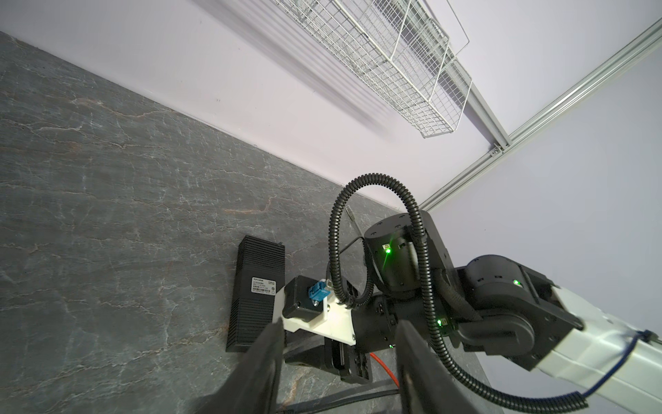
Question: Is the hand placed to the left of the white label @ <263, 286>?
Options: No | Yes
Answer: No

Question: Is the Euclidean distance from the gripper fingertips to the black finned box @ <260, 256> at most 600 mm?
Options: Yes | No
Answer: Yes

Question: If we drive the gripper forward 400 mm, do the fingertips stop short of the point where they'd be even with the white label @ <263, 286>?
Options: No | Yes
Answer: No

